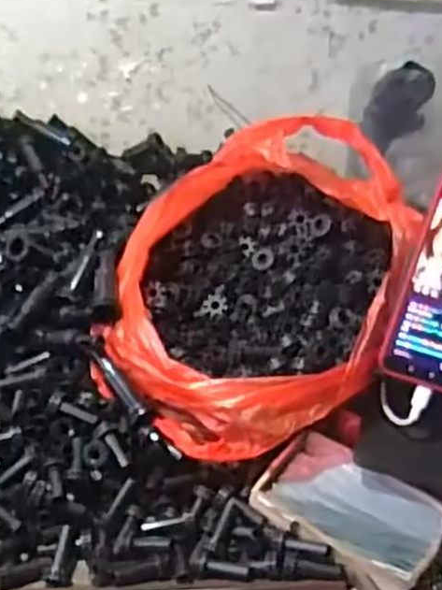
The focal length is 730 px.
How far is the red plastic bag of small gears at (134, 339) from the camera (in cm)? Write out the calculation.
Endpoints: (125, 377), (399, 181)
Physical size ~ 25.9 cm
Apparent size = sqrt((399 - 125)**2 + (377 - 181)**2) = 337 px
Depth = focal length * physical size / apparent size = 730 * 25.9 / 337 = 56.1 cm
